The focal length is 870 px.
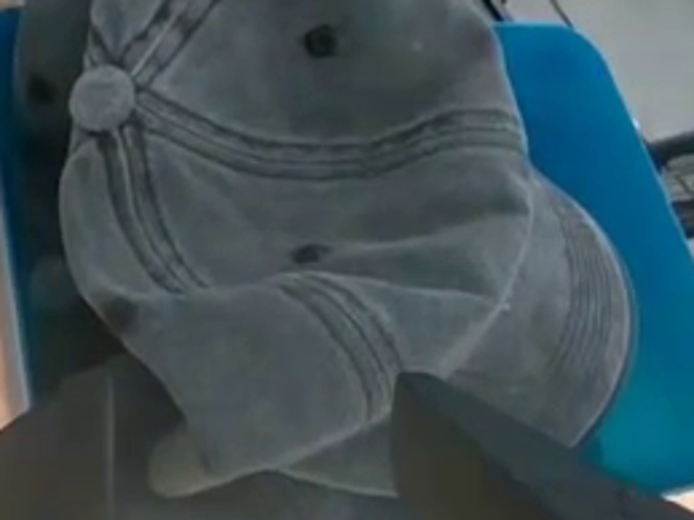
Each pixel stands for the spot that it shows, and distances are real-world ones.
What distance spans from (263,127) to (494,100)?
6.2 centimetres

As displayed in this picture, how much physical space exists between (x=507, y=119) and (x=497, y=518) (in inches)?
6.89

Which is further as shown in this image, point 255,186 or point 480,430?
point 255,186

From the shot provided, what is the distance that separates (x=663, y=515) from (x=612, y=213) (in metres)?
0.313

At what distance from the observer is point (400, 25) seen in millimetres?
238

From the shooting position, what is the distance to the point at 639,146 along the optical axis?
14.72 inches

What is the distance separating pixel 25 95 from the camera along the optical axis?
0.789 ft

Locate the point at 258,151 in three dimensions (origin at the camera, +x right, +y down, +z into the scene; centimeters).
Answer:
(-2.4, -2.9, 23.1)

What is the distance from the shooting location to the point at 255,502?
0.704ft

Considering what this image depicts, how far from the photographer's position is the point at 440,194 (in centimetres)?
23.7

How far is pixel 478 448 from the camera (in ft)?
0.284

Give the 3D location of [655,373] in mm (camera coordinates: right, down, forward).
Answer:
(115, 44, 359)

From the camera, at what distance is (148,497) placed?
0.648 ft

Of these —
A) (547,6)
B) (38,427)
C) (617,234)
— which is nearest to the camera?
(38,427)

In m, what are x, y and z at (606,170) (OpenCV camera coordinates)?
(0.103, -0.037, 0.379)

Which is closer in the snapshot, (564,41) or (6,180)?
(6,180)

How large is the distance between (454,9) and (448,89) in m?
0.022

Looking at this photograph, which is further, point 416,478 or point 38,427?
point 416,478

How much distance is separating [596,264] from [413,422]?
220 mm

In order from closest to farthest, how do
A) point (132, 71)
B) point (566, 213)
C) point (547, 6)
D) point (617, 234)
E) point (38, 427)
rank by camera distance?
point (38, 427) < point (132, 71) < point (566, 213) < point (617, 234) < point (547, 6)

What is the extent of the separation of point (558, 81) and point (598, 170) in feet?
0.134

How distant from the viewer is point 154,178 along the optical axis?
211 millimetres

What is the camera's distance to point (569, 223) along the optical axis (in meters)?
0.303
